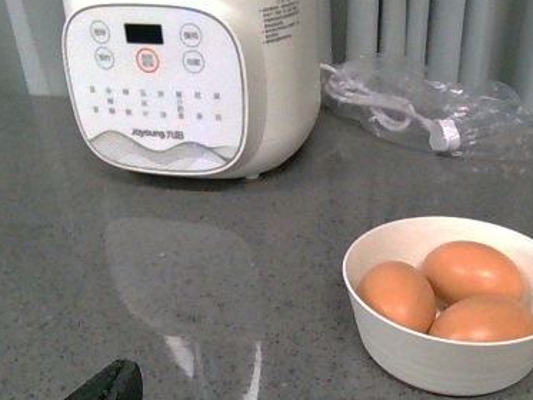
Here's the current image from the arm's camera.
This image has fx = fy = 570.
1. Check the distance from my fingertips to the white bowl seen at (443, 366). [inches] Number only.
6.8
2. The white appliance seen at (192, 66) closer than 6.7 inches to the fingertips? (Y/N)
N.
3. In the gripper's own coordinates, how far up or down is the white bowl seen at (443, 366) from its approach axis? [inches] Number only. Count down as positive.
4.3
